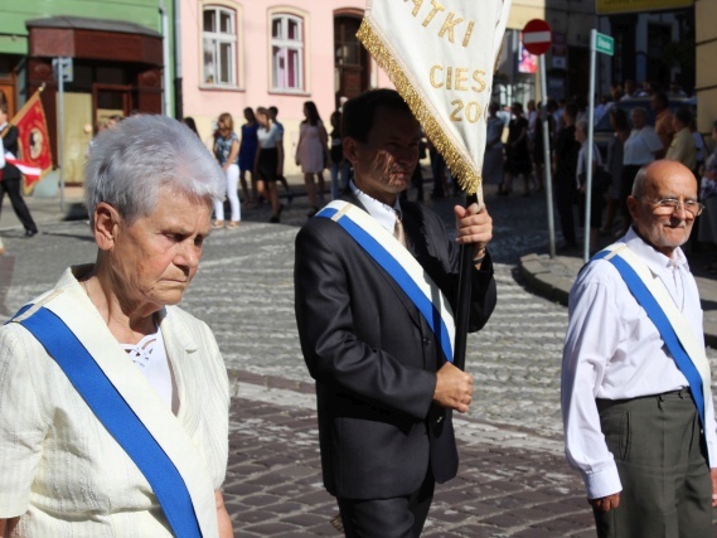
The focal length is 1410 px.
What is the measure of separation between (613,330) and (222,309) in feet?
29.9

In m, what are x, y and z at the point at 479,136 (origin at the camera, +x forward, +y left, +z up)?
(3.92, -0.33, 0.37)

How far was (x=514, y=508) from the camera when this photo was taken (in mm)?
6276

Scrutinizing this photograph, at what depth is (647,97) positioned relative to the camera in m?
25.6

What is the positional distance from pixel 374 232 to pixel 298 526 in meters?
2.47

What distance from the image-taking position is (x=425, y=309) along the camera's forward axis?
3.88 metres

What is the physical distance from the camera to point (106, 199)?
2.67 meters

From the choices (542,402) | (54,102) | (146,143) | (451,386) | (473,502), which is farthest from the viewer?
(54,102)

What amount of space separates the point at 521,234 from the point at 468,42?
630 inches

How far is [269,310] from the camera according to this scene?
13055 mm

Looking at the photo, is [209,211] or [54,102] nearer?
[209,211]

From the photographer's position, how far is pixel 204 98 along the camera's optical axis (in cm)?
3362

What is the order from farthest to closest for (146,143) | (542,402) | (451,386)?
(542,402), (451,386), (146,143)

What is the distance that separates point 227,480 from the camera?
6795 millimetres

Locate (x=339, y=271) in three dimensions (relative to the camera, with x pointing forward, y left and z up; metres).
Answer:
(3.83, 0.05, -0.01)

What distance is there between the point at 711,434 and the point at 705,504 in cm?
21

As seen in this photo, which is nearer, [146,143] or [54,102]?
[146,143]

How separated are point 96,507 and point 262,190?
869 inches

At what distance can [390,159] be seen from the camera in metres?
3.87

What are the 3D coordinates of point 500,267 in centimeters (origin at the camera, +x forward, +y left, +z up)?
(1639, -165, 1)

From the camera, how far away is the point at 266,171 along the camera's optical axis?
23.7m

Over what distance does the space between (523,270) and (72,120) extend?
57.2ft
